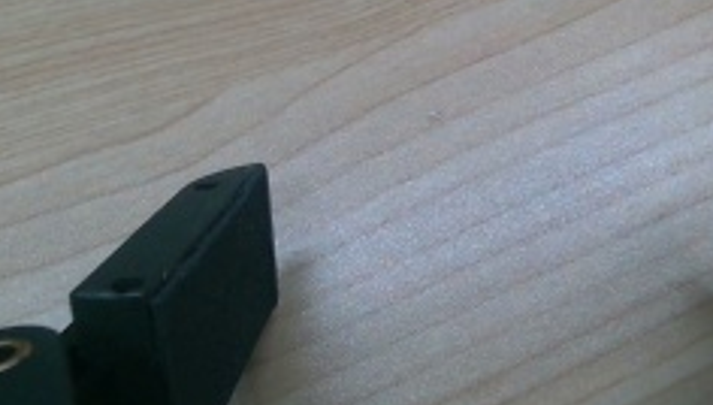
Pick the farther one: the surface at (x=4, y=16) or the surface at (x=279, y=367).
surface at (x=4, y=16)

Tell me how far it is between the surface at (x=397, y=43) and the surface at (x=228, y=388). Report lengths in cm.
7.5

I'd like the distance from the camera to the surface at (x=518, y=83). Report lengths in cm.
12.2

